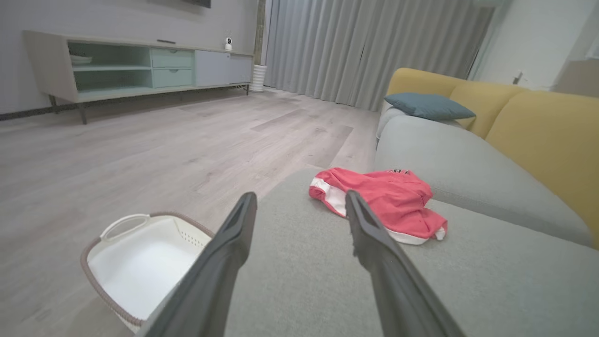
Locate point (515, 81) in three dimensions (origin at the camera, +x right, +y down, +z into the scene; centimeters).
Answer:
(181.0, -81.4, 183.4)

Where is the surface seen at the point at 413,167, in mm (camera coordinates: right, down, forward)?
(354, -34, 708)

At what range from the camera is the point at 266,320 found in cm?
21.8

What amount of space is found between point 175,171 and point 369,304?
1125 millimetres

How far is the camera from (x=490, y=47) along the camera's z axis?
2508mm

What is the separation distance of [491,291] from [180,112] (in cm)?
222.6

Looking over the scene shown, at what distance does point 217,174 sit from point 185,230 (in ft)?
1.914

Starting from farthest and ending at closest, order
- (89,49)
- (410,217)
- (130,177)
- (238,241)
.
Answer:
(89,49) → (130,177) → (410,217) → (238,241)

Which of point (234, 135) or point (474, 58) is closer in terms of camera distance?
point (234, 135)

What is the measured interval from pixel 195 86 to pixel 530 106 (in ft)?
8.037

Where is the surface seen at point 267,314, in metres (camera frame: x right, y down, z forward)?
(-0.032, 0.134, 0.223)

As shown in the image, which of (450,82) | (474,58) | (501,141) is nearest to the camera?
(501,141)

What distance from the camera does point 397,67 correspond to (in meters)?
3.302

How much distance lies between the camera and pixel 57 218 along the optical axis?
73.9cm

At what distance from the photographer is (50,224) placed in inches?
27.99

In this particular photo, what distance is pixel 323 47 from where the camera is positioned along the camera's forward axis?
11.461ft

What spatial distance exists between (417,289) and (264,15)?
3807 mm

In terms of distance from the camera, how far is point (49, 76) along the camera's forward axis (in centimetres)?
126.8

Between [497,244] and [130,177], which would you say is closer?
[497,244]

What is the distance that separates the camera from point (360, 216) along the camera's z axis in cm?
8.6

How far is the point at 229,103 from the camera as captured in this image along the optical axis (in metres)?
2.485

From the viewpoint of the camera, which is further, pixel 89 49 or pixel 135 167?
pixel 89 49

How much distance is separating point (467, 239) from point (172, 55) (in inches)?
88.56
